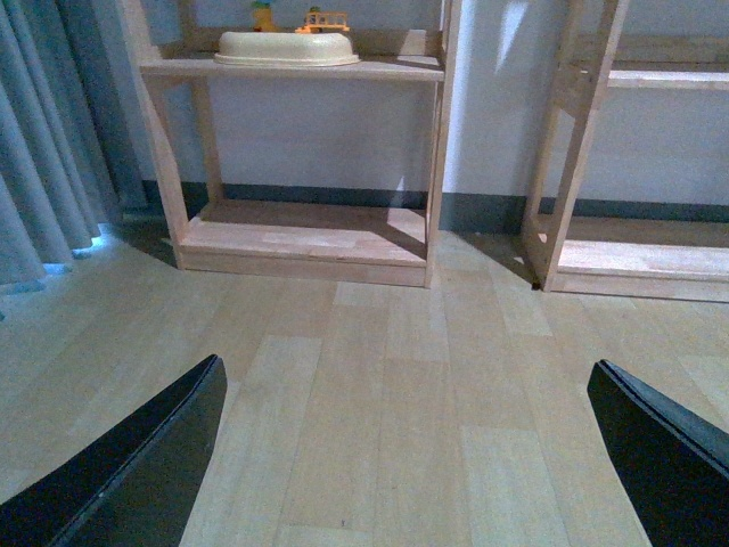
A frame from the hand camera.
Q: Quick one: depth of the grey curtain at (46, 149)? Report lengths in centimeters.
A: 101.1 centimeters
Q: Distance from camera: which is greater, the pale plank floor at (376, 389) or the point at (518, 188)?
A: The point at (518, 188)
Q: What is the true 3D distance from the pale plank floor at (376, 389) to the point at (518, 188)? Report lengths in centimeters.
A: 76.0 centimeters
